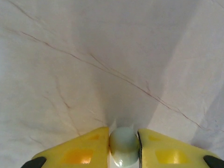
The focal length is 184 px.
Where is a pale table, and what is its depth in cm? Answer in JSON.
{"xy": [114, 26], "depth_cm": 7.4}
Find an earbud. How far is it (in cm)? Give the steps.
Pixel: (124, 146)
Edge pixels: (124, 127), (124, 167)
Apparent size = 167 - 127 = 40 px
Physical size ≈ 1.8 cm
Distance from the camera = focal length × physical size / apparent size = 184 × 1.8 / 40 = 8.3 cm
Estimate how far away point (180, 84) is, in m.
0.10
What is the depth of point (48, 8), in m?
0.06
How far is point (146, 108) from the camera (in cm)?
9.7
